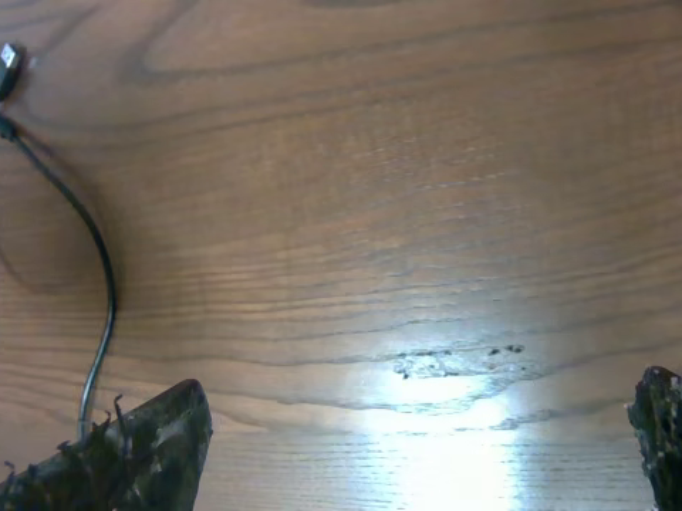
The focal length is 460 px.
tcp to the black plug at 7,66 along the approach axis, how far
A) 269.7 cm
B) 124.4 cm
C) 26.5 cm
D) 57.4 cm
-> C
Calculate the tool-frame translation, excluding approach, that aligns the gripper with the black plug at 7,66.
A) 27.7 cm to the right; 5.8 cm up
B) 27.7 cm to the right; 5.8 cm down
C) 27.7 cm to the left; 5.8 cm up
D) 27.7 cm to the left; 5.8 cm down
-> C
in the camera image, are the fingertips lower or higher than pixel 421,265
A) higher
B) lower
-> B
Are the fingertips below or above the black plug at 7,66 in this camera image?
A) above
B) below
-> B
